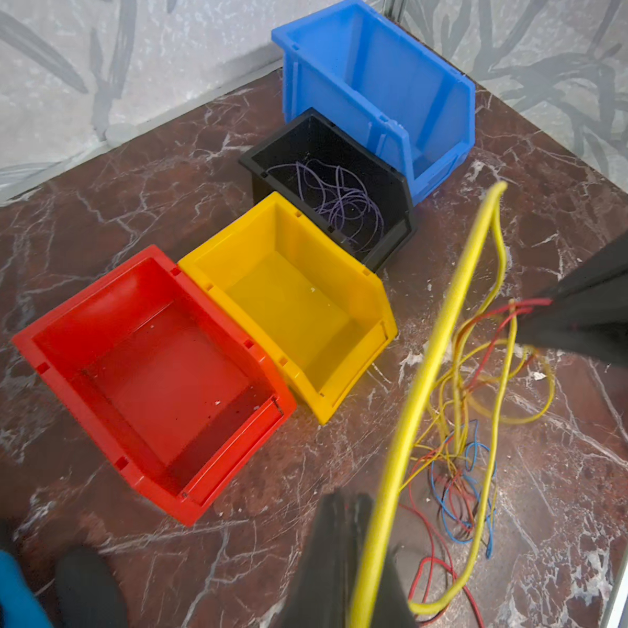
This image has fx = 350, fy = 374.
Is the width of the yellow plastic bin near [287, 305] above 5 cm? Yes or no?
Yes
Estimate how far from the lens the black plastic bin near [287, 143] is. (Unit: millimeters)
Approximately 409 mm.
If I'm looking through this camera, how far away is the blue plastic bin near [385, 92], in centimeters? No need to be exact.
It's roughly 53 cm from the lens.
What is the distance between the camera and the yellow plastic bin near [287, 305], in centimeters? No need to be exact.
Somewhere near 39 cm.
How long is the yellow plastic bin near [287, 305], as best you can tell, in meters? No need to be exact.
0.18 m or so.
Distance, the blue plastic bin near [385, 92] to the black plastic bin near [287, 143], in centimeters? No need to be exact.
I get 21 cm.
